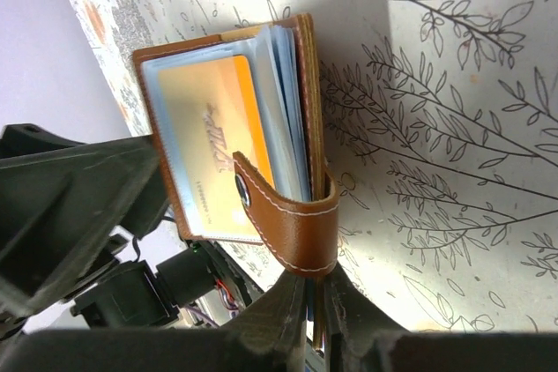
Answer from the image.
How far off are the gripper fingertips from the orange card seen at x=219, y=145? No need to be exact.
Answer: The orange card seen at x=219, y=145 is 3 inches away.
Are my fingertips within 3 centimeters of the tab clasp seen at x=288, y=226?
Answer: no
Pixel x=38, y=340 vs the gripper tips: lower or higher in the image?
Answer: Pixel x=38, y=340 is lower in the image.
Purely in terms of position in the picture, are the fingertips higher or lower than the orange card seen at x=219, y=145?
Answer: The fingertips are lower in the picture.
